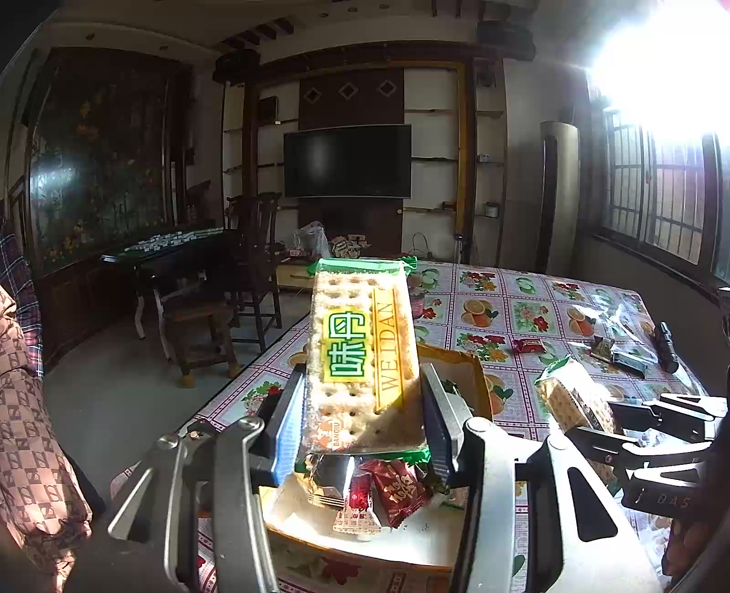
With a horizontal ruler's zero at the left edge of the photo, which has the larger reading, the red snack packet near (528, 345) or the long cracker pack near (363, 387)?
The red snack packet
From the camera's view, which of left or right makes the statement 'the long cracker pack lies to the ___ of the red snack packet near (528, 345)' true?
Left
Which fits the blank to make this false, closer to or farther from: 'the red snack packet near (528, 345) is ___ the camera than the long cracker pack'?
Closer to
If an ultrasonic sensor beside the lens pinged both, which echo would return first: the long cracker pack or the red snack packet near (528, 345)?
The long cracker pack
